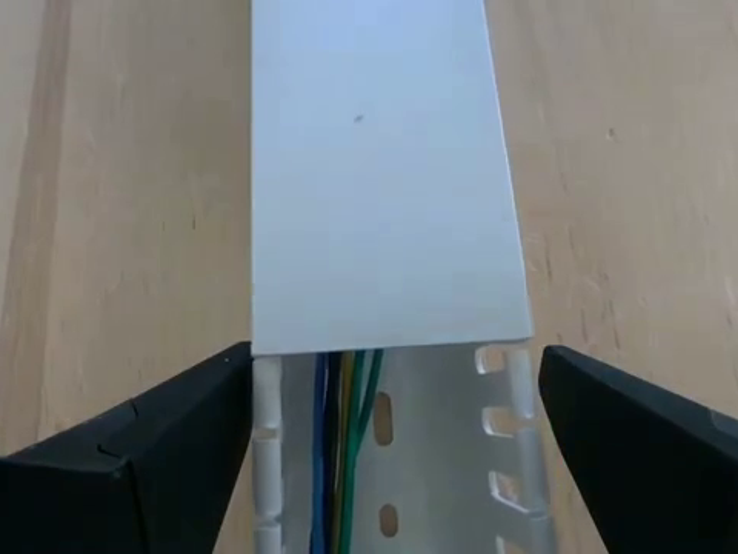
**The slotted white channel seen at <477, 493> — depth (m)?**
0.124 m

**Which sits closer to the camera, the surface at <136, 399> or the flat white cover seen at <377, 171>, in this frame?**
The surface at <136, 399>

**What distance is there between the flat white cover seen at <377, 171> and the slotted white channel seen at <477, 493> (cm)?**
8.3 cm

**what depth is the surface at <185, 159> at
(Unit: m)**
0.149 m

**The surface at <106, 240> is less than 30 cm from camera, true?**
Yes

